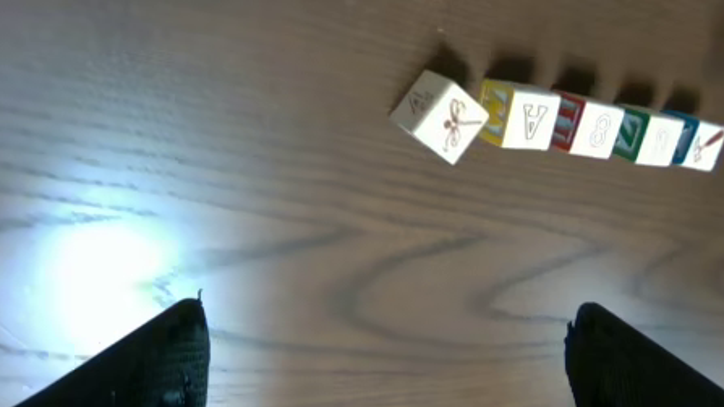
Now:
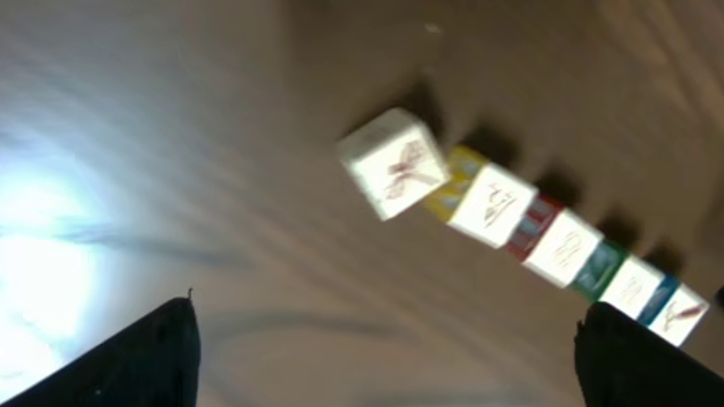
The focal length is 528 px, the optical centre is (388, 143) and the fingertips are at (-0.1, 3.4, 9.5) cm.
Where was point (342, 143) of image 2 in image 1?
[395, 115]
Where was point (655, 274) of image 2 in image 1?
[677, 120]
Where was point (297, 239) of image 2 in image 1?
[385, 198]
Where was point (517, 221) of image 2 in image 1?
[554, 124]
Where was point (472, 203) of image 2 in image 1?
[514, 125]
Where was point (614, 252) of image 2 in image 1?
[638, 117]
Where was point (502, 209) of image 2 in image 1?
[540, 120]
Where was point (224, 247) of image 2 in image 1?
[332, 227]
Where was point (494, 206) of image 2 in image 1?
[533, 120]
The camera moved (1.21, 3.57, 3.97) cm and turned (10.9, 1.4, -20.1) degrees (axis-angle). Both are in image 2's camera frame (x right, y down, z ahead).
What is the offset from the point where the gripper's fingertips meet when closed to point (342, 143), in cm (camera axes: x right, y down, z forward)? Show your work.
Match in image 1: (395, 115)
Lens distortion: small
Corrected for the turn = (395, 115) rotated by (-10.9, -1.4, 20.1) degrees = (374, 216)
Parallax in y = 216 - 143 = 73 px
Pixels from centre = 216 - 143 = 73 px
Depth = (focal length * move down - pixels from centre * move ahead) / parallax = (528 * 3.57 - 73 * 3.97) / 73 = (1884.96 - 289.81) / 73 = 1595.15 / 73 = 21.9 cm
Right of the camera = (x - centre x) * depth / focal length = (342 - 388) * 21.9 / 528 = -1.9 cm
Down from the camera = (y - centre y) * depth / focal length = (143 - 143) * 21.9 / 528 = 0.0 cm
From the fingertips = (right, down, depth) - fingertips = (-1.9, 0.0, 21.9) - (-0.1, 3.4, 9.5) = (-1.8, -3.4, 12.4) cm
Between the fingers? no
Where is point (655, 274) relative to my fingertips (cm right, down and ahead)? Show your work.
Match in image 1: (677, 120)
Lens distortion: small
Corrected for the turn = (677, 120) rotated by (-10.9, -1.4, 20.1) degrees = (641, 319)
Parallax in y = 319 - 274 = 45 px
Pixels from centre = 319 - 143 = 176 px
Depth = (focal length * move down - pixels from centre * move ahead) / parallax = (528 * 3.57 - 176 * 3.97) / 45 = (1884.96 - 698.72) / 45 = 1186.24 / 45 = 26.4 cm
Right of the camera = (x - centre x) * depth / focal length = (655 - 388) * 26.4 / 528 = 13.3 cm
Down from the camera = (y - centre y) * depth / focal length = (274 - 143) * 26.4 / 528 = 6.5 cm
From the fingertips = (right, down, depth) - fingertips = (13.3, 6.5, 26.4) - (-0.1, 3.4, 9.5) = (13.4, 3.1, 16.9) cm
Between the fingers? no
